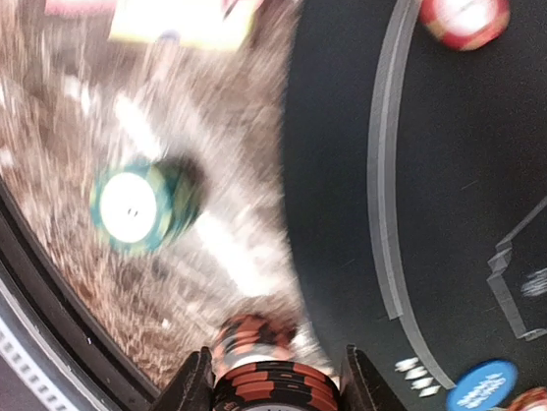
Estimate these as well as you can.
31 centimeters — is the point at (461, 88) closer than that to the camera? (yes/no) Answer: Yes.
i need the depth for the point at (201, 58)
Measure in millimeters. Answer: It's roughly 146 millimeters from the lens.
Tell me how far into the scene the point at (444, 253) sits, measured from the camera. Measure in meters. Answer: 0.156 meters from the camera.
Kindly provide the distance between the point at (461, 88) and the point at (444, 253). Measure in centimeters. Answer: 8.3 centimeters or so.
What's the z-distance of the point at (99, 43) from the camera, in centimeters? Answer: About 14.7 centimeters from the camera.
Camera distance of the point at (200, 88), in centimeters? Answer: 15.0 centimeters from the camera.
